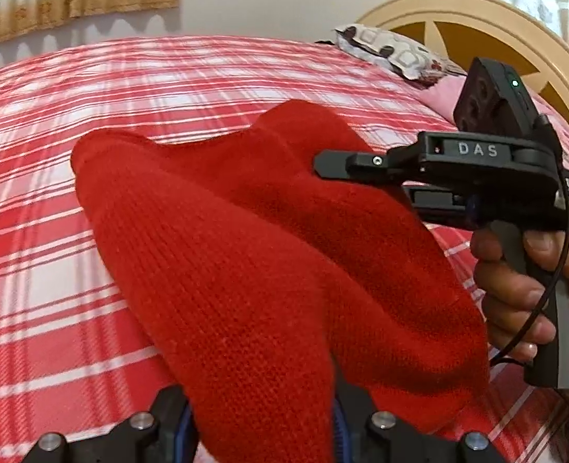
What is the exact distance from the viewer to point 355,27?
1.215 metres

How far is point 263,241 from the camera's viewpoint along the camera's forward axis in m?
0.118

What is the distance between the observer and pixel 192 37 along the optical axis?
108.3 cm

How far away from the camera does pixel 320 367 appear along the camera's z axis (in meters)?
0.091

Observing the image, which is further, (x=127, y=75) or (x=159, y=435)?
(x=127, y=75)

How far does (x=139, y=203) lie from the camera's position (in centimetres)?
12.2

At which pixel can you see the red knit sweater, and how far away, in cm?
[250,256], 10.9 cm

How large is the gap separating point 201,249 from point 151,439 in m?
0.065

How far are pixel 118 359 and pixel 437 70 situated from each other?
4.239 feet

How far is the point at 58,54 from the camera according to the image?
791mm

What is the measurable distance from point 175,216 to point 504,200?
0.556 feet

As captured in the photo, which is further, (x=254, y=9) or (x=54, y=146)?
(x=254, y=9)

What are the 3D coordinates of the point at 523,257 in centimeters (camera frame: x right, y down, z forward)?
(14.2, 0.9, 14.9)

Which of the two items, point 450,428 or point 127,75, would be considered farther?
point 127,75

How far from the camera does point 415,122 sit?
2.101ft

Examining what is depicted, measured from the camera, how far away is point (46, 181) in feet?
0.900

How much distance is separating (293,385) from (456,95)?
3.117 ft

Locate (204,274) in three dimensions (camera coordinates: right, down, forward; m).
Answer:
(-0.027, 0.014, 0.103)
